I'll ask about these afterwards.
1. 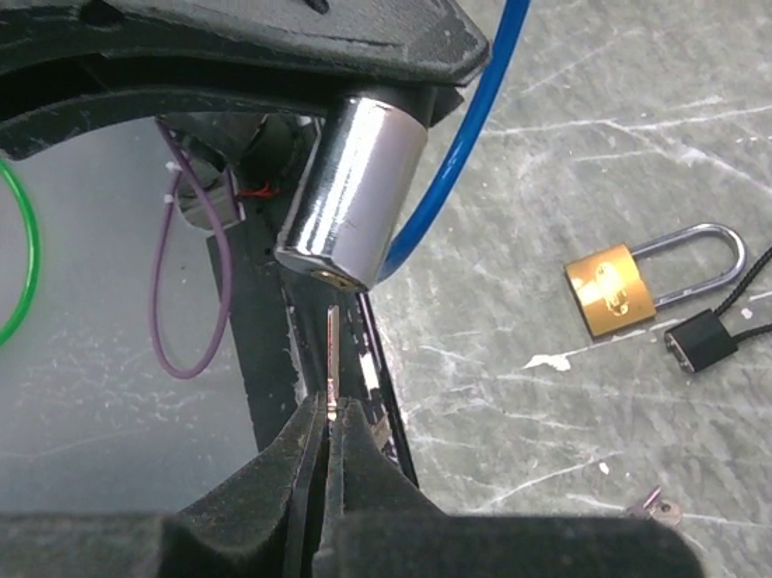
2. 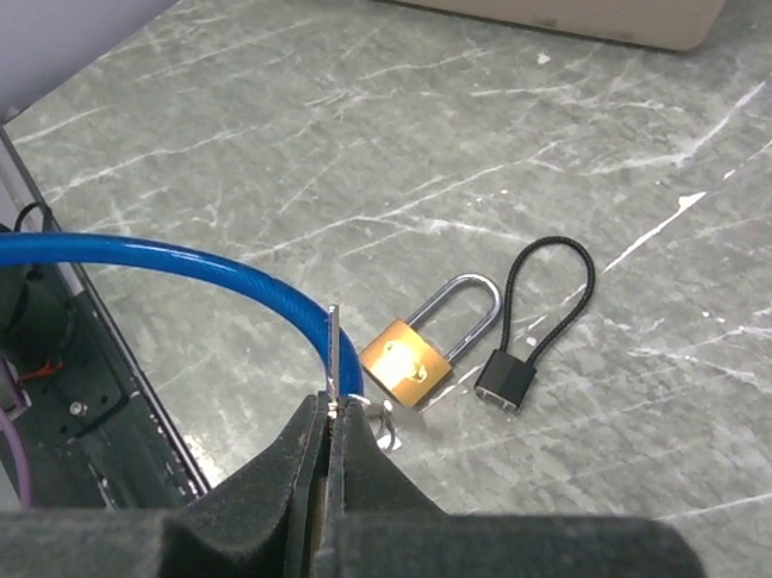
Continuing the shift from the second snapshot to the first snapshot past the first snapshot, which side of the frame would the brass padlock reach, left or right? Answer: right
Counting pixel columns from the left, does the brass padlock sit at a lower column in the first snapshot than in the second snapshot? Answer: no
